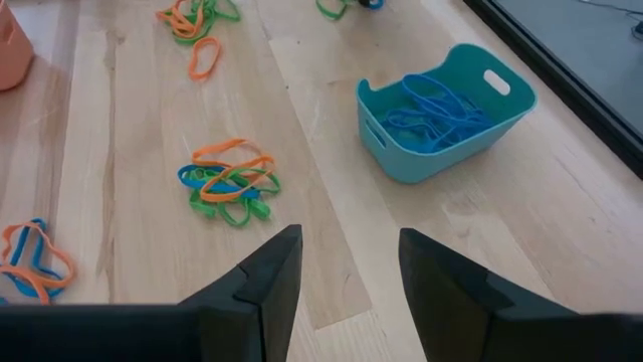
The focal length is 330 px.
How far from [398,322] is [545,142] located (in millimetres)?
251

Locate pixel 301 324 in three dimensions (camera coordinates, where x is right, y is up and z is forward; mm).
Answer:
(-16, -105, 242)

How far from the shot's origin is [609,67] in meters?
1.715

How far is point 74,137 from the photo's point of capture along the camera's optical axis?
330mm

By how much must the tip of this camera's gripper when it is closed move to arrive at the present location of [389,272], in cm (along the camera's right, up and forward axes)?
(4.3, -5.4, 15.6)

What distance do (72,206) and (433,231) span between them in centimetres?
32.1

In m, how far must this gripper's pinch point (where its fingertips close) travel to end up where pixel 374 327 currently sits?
0.162

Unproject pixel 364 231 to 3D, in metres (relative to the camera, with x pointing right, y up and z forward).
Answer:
(0.036, -0.042, 0.283)

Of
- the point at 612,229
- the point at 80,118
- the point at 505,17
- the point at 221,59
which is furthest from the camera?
the point at 505,17

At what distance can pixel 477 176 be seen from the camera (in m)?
0.316

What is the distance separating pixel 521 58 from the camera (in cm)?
41.1

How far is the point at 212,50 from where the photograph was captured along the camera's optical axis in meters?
0.407

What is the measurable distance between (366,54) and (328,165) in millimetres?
178

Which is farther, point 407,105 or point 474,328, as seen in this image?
point 407,105

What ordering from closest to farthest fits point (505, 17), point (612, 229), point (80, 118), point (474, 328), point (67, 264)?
point (474, 328) < point (67, 264) < point (612, 229) < point (80, 118) < point (505, 17)

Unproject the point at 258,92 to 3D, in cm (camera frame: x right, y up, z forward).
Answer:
(-7.3, 10.3, 37.1)

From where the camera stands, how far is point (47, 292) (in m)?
0.245

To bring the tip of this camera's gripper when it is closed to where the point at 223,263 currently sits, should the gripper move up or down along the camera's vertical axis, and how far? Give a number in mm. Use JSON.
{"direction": "down", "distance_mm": 47}

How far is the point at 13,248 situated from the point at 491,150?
44.3 centimetres

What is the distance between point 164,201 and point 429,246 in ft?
0.880

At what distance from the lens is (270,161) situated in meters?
0.313

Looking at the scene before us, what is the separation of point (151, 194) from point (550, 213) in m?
0.366

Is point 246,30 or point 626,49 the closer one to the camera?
point 246,30

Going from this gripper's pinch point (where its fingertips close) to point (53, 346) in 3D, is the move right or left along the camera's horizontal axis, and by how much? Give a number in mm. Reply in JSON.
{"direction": "left", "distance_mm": 40}

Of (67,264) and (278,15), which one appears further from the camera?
(278,15)

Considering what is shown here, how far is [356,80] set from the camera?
384mm

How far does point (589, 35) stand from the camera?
1863mm
